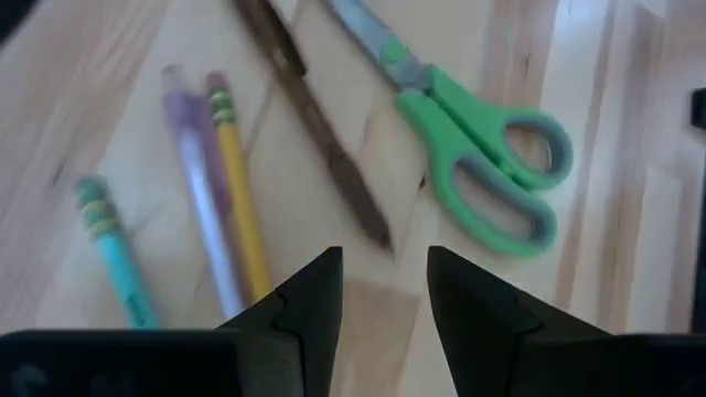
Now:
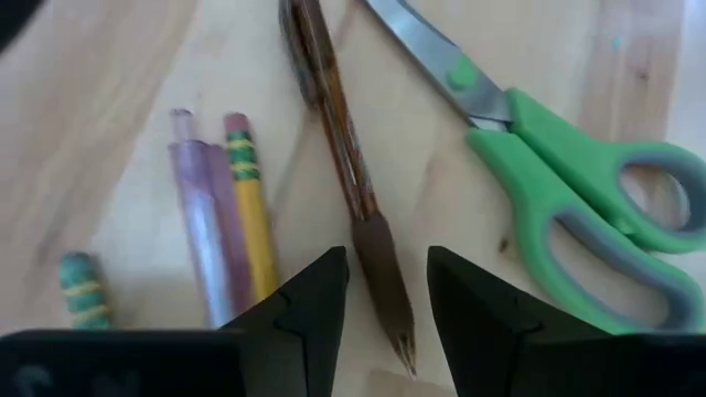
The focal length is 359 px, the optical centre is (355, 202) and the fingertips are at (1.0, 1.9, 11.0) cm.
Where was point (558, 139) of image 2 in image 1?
[463, 103]
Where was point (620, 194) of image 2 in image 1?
[505, 145]
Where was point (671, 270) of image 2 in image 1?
[538, 200]
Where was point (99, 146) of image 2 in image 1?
[98, 95]
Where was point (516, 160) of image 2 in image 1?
[431, 118]
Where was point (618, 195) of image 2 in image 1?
[503, 146]
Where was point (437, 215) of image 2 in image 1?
[372, 159]
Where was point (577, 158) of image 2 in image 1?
[475, 117]
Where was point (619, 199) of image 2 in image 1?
[504, 148]
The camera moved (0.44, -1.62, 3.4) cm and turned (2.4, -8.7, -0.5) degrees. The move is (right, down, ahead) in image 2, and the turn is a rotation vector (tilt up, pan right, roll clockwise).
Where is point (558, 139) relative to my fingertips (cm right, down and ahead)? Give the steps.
In image 1: (463, 103)
Lens distortion: small
Without the rotation = (463, 103) rotated by (-2.4, 8.7, 0.5) degrees = (525, 115)
Shift in x = 525 - 558 = -33 px
Pixels from centre = 525 - 355 = 170 px
Depth = (focal length · move right - pixels from centre · move ahead) / shift = (359 · 0.44 - 170 · 3.4) / (-33) = (157.96 - 578) / (-33) = -420.04 / (-33) = 12.7 cm
Right of the camera = (x - centre x) · depth / focal length = (558 - 355) · 12.7 / 359 = 7.2 cm
Down from the camera = (y - centre y) · depth / focal length = (139 - 202) · 12.7 / 359 = -2.2 cm
Offset = (right, down, depth) - fingertips = (7.2, -2.2, 12.7) - (1.0, 1.9, 11.0) = (6.2, -4.1, 1.7) cm
Would closing now pinch that exact spot? no
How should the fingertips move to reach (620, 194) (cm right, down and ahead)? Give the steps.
In image 1: (505, 145)
Lens distortion: small
Without the rotation = (505, 145) rotated by (-2.4, 8.7, 0.5) degrees = (573, 158)
Shift in x = 573 - 620 = -47 px
Pixels from centre = 573 - 355 = 218 px
Depth = (focal length · move right - pixels from centre · move ahead) / shift = (359 · 0.44 - 218 · 3.4) / (-47) = (157.96 - 741.2) / (-47) = -583.24 / (-47) = 12.4 cm
Right of the camera = (x - centre x) · depth / focal length = (620 - 355) · 12.4 / 359 = 9.2 cm
Down from the camera = (y - centre y) · depth / focal length = (194 - 202) · 12.4 / 359 = -0.3 cm
Offset = (right, down, depth) - fingertips = (9.2, -0.3, 12.4) - (1.0, 1.9, 11.0) = (8.2, -2.2, 1.4) cm
Would closing now pinch that exact spot? no
